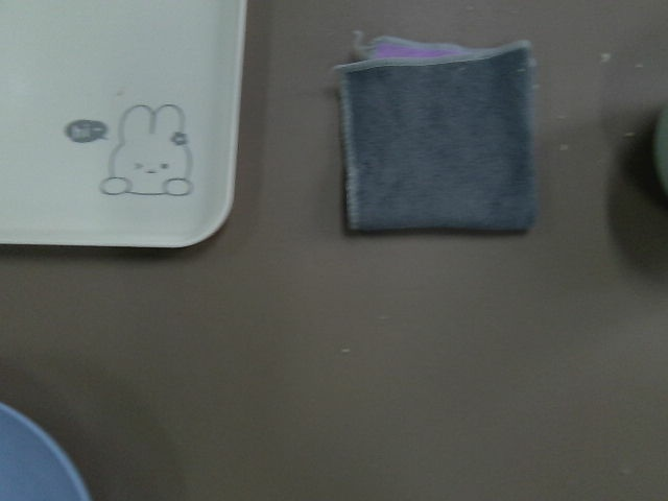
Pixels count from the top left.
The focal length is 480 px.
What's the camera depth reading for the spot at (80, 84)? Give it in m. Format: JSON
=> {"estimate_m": 0.331}
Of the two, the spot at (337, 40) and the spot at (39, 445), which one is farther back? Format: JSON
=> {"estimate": "spot at (337, 40)"}
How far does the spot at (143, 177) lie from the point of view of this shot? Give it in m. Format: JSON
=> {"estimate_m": 0.322}
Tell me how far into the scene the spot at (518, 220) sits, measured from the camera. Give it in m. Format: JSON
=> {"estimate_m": 0.310}
